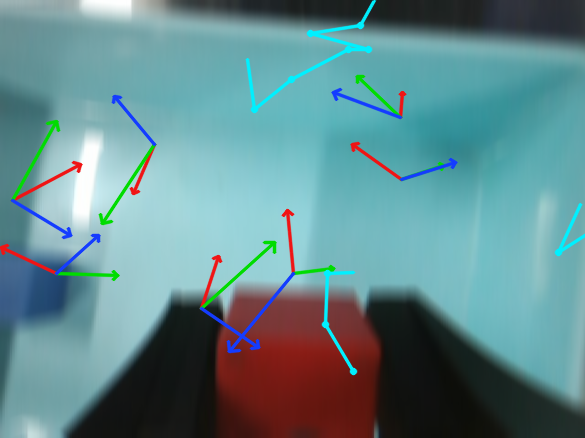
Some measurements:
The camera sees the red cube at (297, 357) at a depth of 88 millimetres.
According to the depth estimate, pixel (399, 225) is 265 millimetres from the camera.
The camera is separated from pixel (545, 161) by 202 millimetres.
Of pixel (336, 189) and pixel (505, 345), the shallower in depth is pixel (505, 345).
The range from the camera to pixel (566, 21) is 277 millimetres.
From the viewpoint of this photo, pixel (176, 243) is 272 millimetres away.
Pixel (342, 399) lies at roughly 90 millimetres from the camera.
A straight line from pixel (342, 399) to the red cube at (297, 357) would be 13 millimetres long.
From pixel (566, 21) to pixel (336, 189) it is 174 millimetres.
